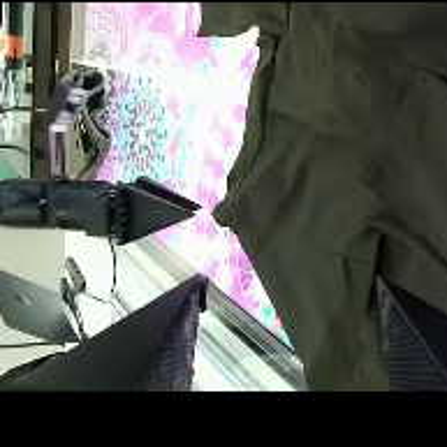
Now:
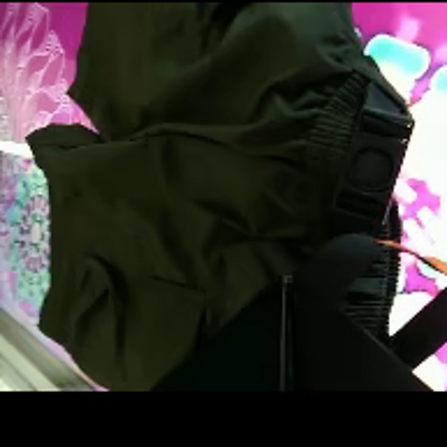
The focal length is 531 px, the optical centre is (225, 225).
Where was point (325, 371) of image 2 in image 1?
on the gripper
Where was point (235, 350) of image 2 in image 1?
on the gripper
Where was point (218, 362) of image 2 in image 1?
on the gripper
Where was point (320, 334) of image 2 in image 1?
on the gripper
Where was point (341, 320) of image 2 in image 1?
on the gripper
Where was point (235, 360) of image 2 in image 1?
on the gripper
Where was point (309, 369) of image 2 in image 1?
on the gripper
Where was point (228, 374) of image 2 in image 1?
on the gripper
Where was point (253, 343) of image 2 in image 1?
on the gripper
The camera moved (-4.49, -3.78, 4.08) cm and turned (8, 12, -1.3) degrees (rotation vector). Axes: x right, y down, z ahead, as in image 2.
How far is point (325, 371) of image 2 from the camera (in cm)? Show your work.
In image 1: it moves with the camera, so can't triangulate
Depth by eye ≈ 10.6 cm
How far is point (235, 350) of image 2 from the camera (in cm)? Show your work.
In image 1: it moves with the camera, so can't triangulate
Depth by eye ≈ 11.3 cm
